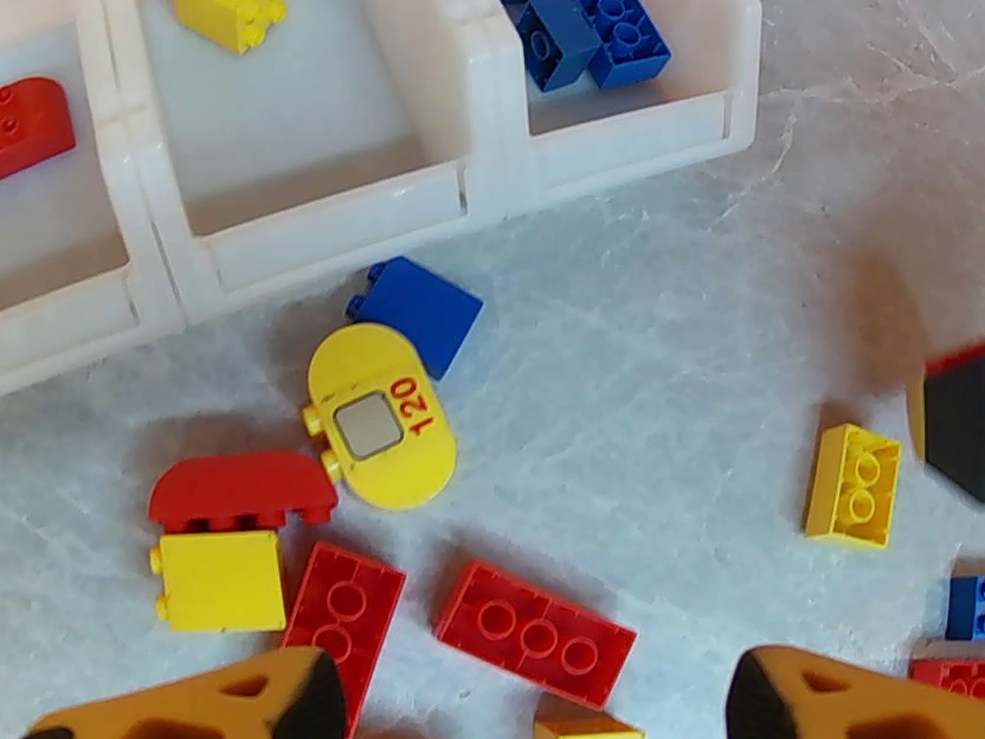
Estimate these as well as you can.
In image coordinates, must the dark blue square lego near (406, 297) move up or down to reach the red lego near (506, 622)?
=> down
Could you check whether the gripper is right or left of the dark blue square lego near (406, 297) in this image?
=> right
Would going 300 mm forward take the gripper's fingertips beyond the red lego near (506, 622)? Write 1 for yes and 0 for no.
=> 1
